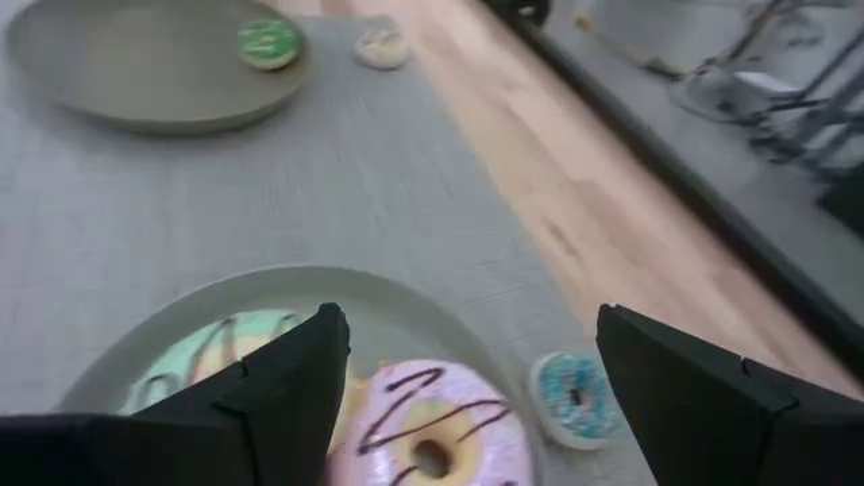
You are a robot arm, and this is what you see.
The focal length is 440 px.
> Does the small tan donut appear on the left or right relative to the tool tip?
Left.
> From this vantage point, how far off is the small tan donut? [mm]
The small tan donut sits about 400 mm away.
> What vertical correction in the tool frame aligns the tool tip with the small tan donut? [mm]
Go 83 mm up.
